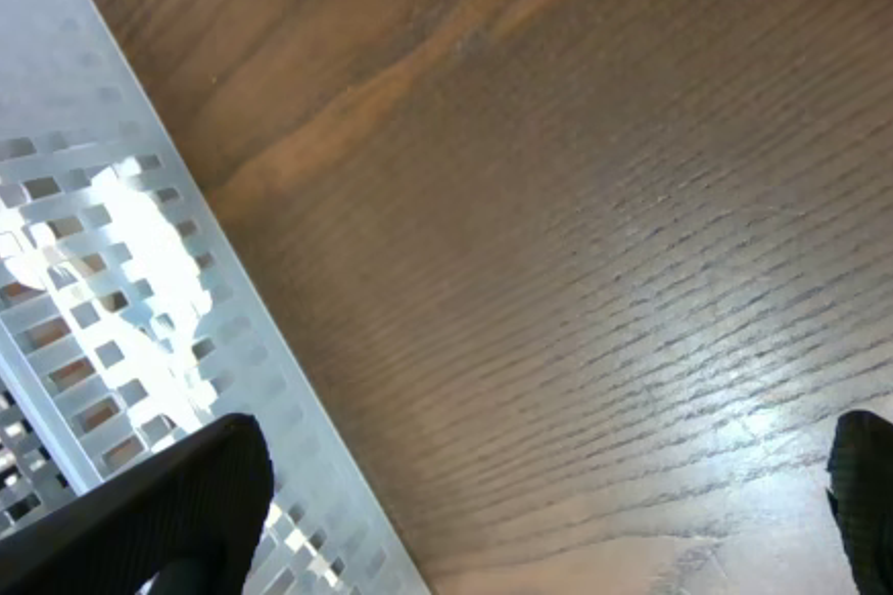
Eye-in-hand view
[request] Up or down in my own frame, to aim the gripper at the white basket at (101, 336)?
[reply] down
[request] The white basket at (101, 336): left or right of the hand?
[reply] left
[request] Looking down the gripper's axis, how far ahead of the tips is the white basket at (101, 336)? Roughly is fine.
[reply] 10 centimetres
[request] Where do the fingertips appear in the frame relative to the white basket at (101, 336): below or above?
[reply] below
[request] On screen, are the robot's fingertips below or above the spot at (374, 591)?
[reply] above
